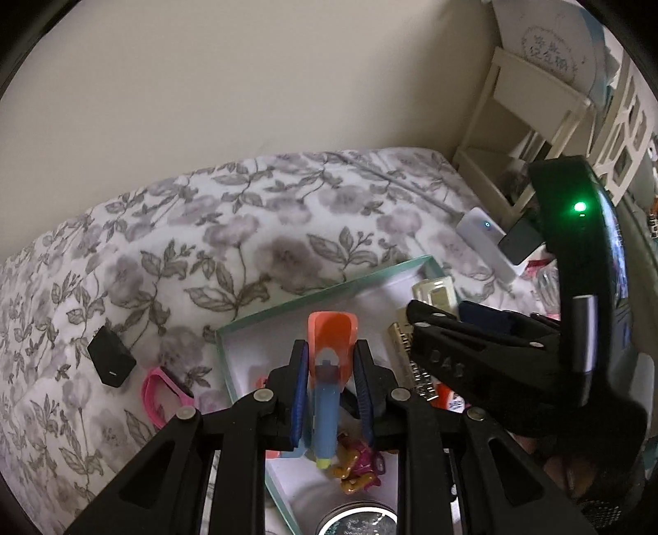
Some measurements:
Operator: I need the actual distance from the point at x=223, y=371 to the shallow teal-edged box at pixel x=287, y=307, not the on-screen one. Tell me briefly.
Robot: Close to 7.9 cm.
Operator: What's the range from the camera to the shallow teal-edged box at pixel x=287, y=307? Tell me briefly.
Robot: 21.9 cm, roughly.
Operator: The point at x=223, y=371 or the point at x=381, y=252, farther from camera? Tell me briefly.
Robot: The point at x=381, y=252 lies farther out.
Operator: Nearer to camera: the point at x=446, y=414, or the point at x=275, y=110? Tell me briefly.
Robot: Looks like the point at x=446, y=414.
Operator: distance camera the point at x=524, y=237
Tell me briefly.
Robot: It's 23.5 cm away.
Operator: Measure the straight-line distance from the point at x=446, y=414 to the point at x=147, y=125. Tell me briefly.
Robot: Straight line: 46.2 cm.
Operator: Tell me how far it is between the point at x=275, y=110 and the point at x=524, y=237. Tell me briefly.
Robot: Around 39.2 cm, point to point.
